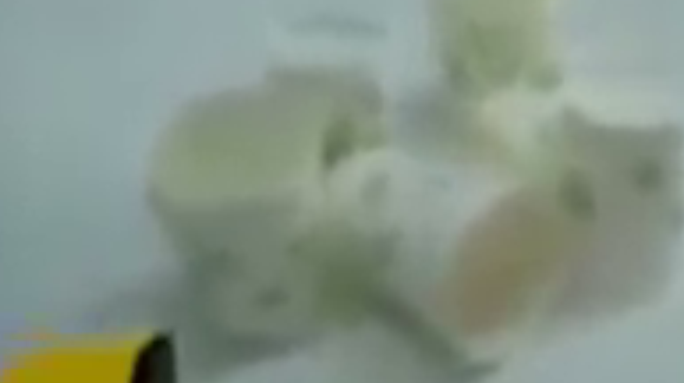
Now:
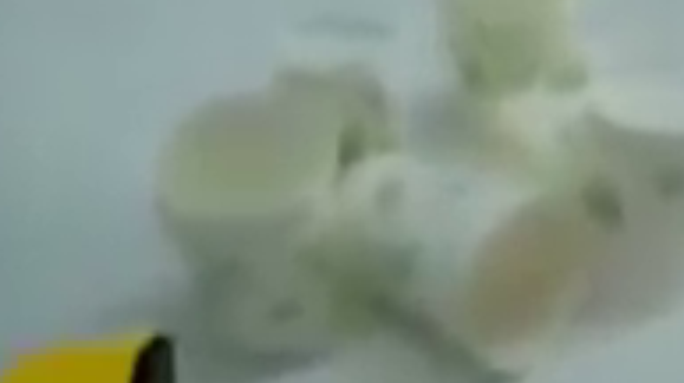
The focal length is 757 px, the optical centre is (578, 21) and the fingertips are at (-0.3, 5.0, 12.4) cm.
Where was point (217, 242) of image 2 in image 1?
[208, 233]
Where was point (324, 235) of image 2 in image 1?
[312, 227]
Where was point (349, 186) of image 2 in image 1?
[336, 179]
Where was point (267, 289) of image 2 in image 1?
[254, 276]
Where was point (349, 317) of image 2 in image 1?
[335, 305]
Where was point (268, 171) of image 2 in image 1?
[258, 164]
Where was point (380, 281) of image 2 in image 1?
[365, 271]
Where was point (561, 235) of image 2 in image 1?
[540, 227]
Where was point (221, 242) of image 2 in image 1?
[212, 233]
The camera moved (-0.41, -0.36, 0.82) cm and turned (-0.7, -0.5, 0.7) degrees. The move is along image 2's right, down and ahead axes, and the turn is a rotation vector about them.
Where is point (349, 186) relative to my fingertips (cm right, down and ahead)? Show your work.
Same point in image 1: (336, 179)
Lens distortion: large, but it has little effect on this depth
Corrected for the turn = (336, 179) rotated by (0.7, 0.5, -0.7) degrees = (346, 172)
Shift in y = 172 − 186 = -14 px
Pixels from centre = 172 − 21 = 151 px
Depth = (focal length × move down − pixels from centre × move ahead) / shift = (757 × (-0.36) − 151 × 0.82) / (-14) = (-272.52 − 123.82) / (-14) = -396.34 / (-14) = 28.3 cm
Right of the camera ≈ -9.1 cm
Down from the camera ≈ 6.5 cm
From the fingertips = (right, down, depth) − fingertips = (-9.1, 6.5, 28.3) − (-0.3, 5.0, 12.4) = (-8.8, 1.5, 15.9) cm
Between the fingers? no
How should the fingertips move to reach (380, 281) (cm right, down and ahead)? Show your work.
Same point in image 1: (365, 271)
Lens distortion: large, but it has little effect on this depth
Corrected for the turn = (365, 271) rotated by (0.7, 0.5, -0.7) degrees = (376, 263)
Shift in y = 263 − 281 = -18 px
Pixels from centre = 263 − 21 = 242 px
Depth = (focal length × move down − pixels from centre × move ahead) / shift = (757 × (-0.36) − 242 × 0.82) / (-18) = (-272.52 − 198.44) / (-18) = -470.96 / (-18) = 26.2 cm
Right of the camera ≈ -7.3 cm
Down from the camera ≈ 9.7 cm
From the fingertips = (right, down, depth) − fingertips = (-7.3, 9.7, 26.2) − (-0.3, 5.0, 12.4) = (-7.0, 4.7, 13.8) cm
Between the fingers? no
